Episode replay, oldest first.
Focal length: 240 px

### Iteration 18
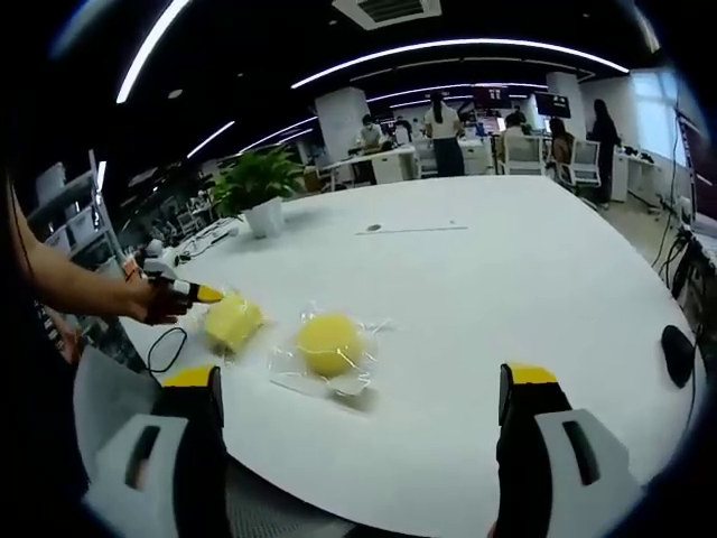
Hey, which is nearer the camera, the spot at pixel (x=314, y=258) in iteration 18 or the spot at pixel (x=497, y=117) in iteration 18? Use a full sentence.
In the comparison between the spot at pixel (x=314, y=258) in iteration 18 and the spot at pixel (x=497, y=117) in iteration 18, the closer to the camera is the spot at pixel (x=314, y=258) in iteration 18.

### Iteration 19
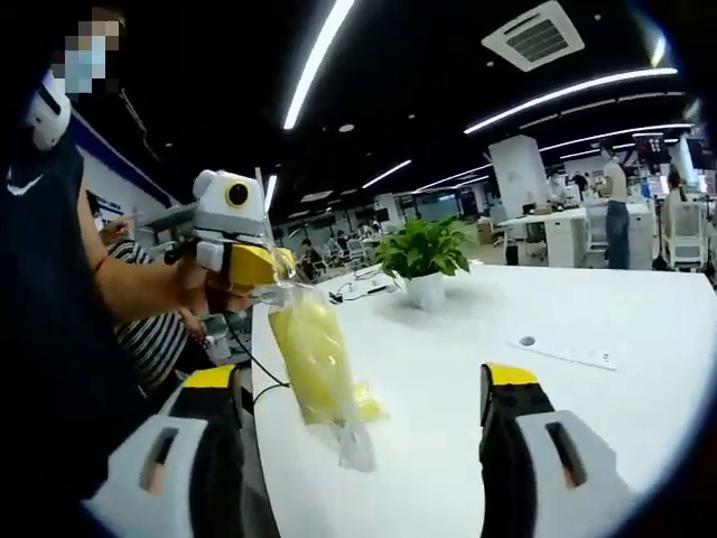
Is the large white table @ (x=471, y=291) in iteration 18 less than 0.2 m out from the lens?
No
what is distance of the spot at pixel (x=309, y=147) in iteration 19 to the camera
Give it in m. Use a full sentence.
The range from the camera to the spot at pixel (x=309, y=147) in iteration 19 is 3.56 m.
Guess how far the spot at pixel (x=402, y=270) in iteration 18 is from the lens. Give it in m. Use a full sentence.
From the look of it, the spot at pixel (x=402, y=270) in iteration 18 is 0.43 m from the camera.
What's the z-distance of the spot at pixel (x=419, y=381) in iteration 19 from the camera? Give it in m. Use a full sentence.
Measured from the camera, the spot at pixel (x=419, y=381) in iteration 19 is 0.44 m away.
